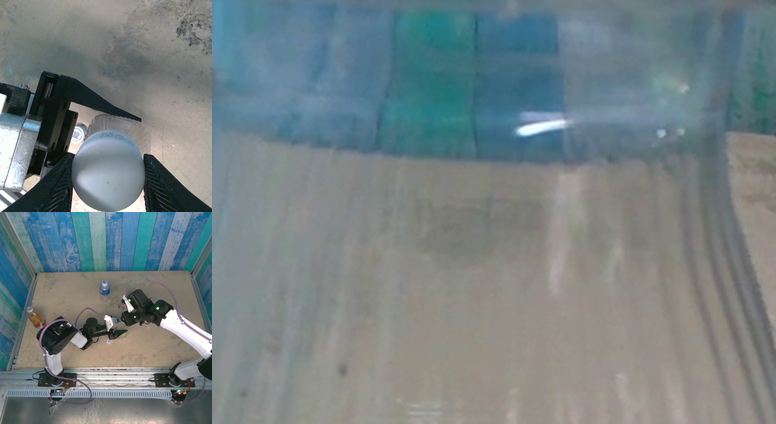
> Depth check: is the spot at pixel (728,189) in front of the spot at pixel (737,185) from the camera's point of view?
yes
> Depth check: is the spot at pixel (767,37) in front of the spot at pixel (769,260) from the camera's point of view?
no
> Depth check: is the spot at pixel (764,16) in front of the spot at pixel (769,181) from the camera's point of view?
no
> How much distance lies between the spot at pixel (728,189) and the spot at pixel (764,16), point to point, in centimetres?
~22.8 centimeters
